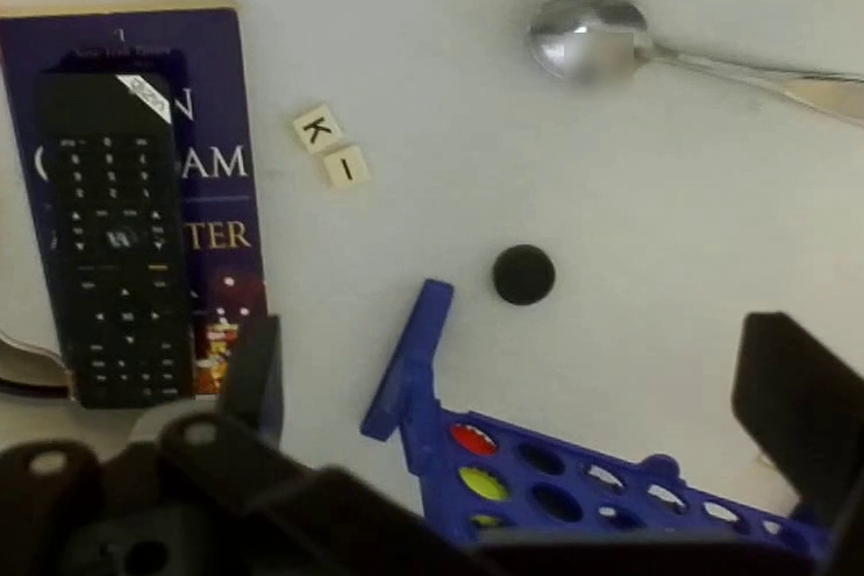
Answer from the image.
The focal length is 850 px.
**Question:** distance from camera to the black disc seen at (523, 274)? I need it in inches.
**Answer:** 17.3

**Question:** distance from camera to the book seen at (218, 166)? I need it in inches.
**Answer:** 15.3

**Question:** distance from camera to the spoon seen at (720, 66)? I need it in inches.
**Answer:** 15.7

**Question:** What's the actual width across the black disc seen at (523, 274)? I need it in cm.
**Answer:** 3.2

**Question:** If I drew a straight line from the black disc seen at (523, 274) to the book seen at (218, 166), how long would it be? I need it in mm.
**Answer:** 165

